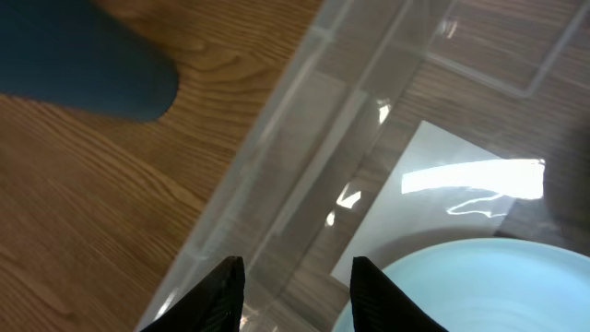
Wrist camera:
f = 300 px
How far laterally do the gripper fingers have to travel to be aligned with the light blue bowl at x=490, y=285, in cm? Round it. Don't use digits.
Right by eleven centimetres.
Along the approach direction, how far must the gripper still advance to reach the light blue bowl at x=490, y=285, in cm? Round it. Don't use digits.
Five centimetres.
